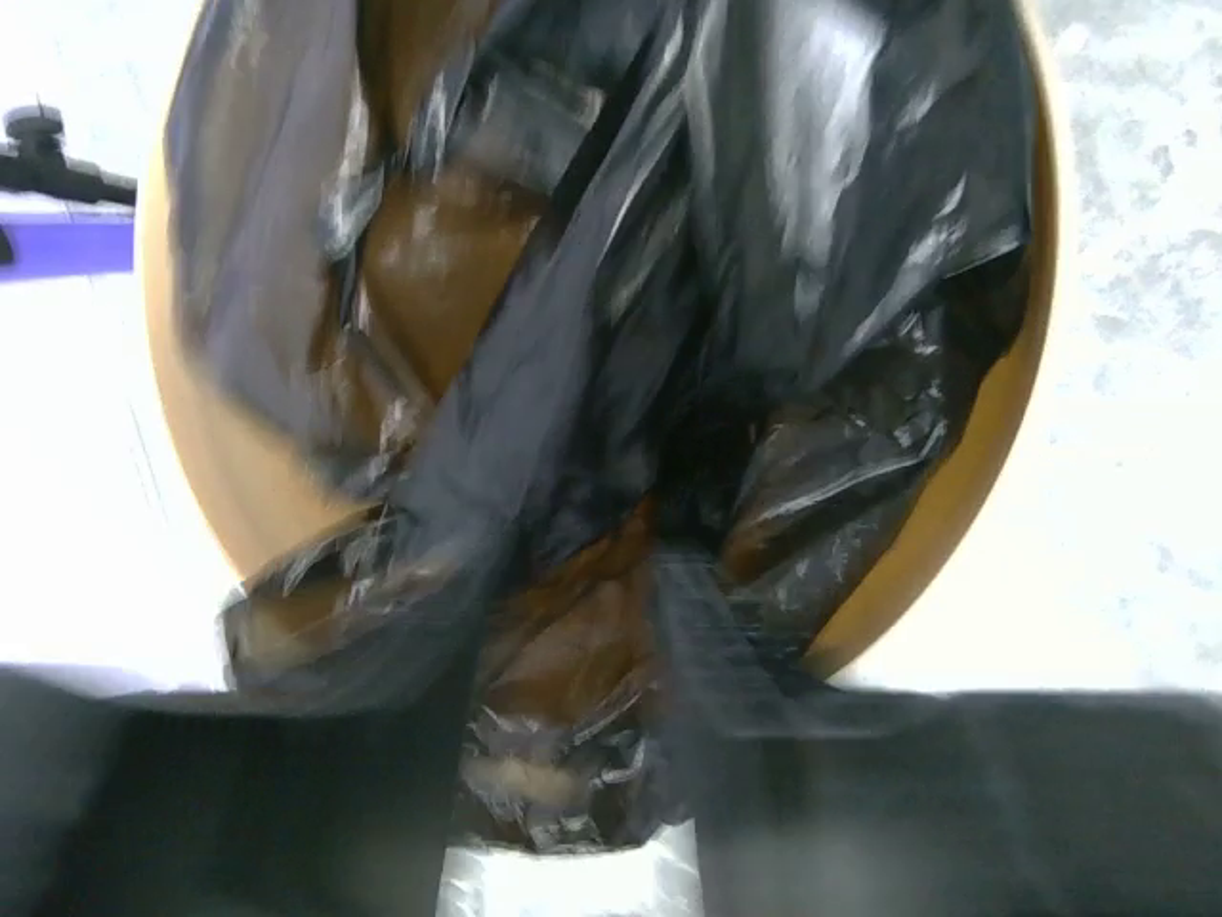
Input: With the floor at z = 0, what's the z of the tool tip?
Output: Approximately 26.6 centimetres.
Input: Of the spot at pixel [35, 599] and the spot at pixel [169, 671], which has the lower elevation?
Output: The spot at pixel [169, 671].
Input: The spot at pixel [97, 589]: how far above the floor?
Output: Approximately 5.0 centimetres.
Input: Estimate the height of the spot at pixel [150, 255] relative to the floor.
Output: Approximately 24.5 centimetres.
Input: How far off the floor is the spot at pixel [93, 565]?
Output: Approximately 4.8 centimetres.
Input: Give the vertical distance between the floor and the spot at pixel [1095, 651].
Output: Approximately 0.0 centimetres.
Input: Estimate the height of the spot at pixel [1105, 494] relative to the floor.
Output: Approximately 0.0 centimetres.
